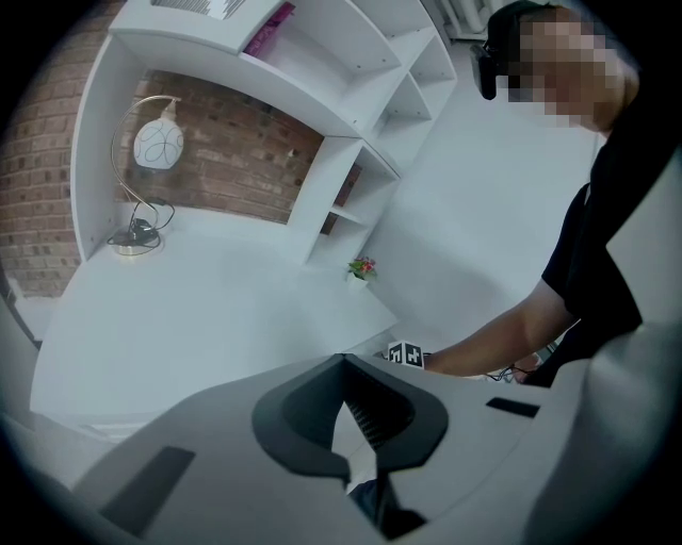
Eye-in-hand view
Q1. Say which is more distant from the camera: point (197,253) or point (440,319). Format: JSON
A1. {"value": "point (440,319)"}

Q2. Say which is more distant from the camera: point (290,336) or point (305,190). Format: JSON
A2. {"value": "point (305,190)"}

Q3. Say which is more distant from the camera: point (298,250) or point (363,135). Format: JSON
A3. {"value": "point (298,250)"}

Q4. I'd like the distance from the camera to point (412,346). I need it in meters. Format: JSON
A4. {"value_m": 0.354}

